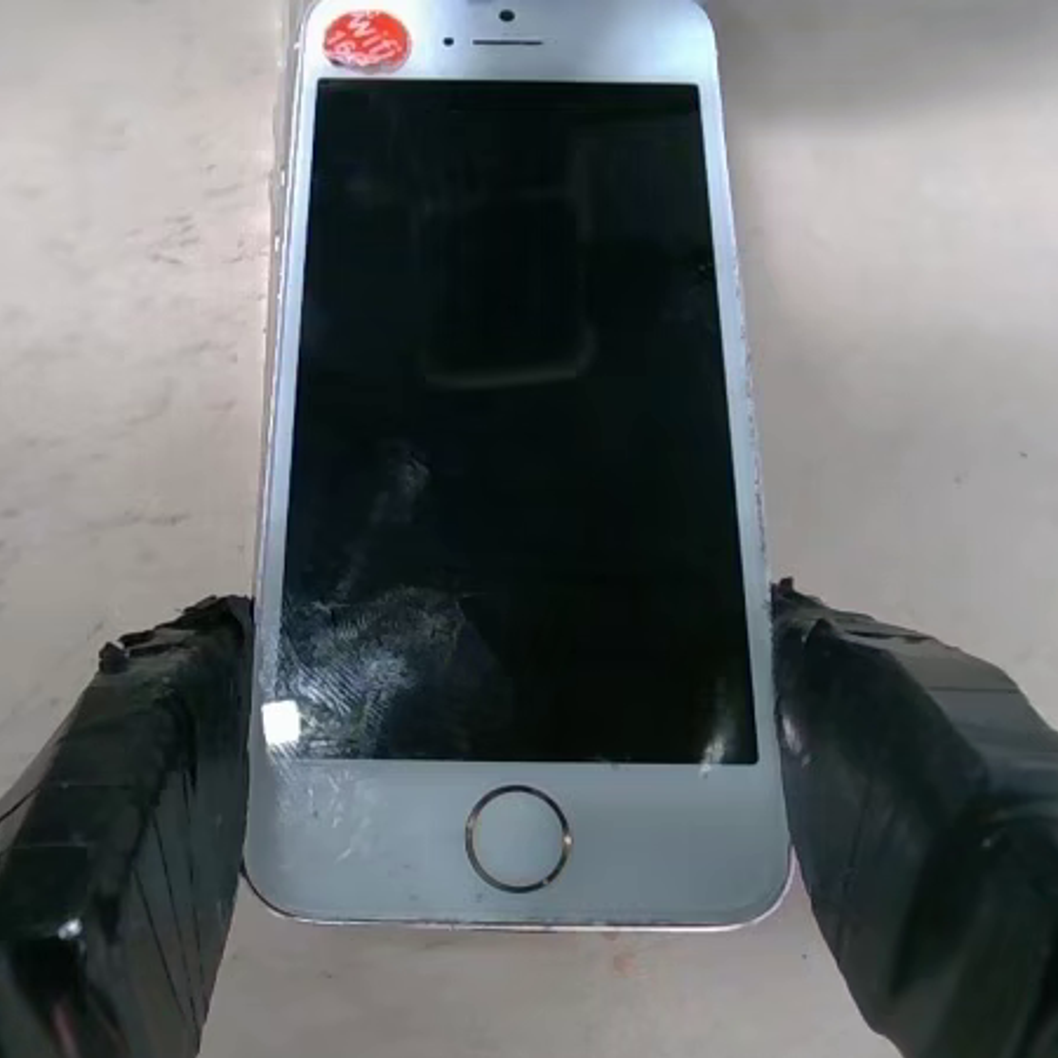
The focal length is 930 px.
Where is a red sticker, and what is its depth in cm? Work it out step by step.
Pixel: (365, 36)
Edges: (323, 41), (410, 41)
Span in pixels = 410 - 323 = 87 px
True span ≈ 1.1 cm
Depth = focal length · true span / span in pixels = 930 · 1.1 / 87 = 11.8 cm
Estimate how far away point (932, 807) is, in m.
0.066
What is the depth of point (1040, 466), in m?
0.126
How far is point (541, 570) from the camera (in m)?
0.102
